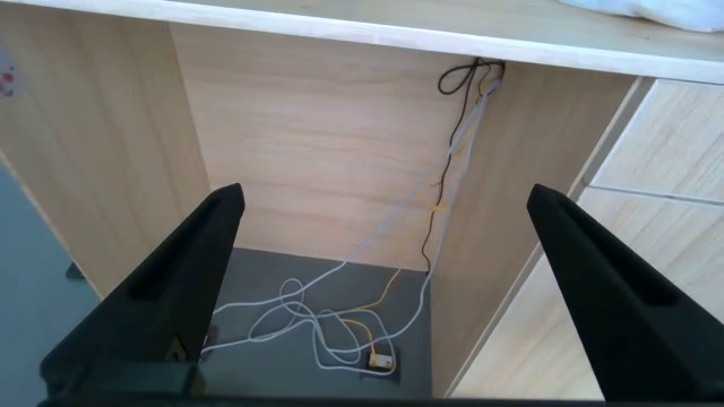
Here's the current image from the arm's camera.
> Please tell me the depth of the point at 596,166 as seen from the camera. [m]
0.426 metres
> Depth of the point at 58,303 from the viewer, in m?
1.236 metres
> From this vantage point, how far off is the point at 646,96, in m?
0.360 metres
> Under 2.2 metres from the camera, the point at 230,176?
yes
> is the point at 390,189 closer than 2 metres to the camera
yes
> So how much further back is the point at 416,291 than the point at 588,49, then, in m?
0.949 metres
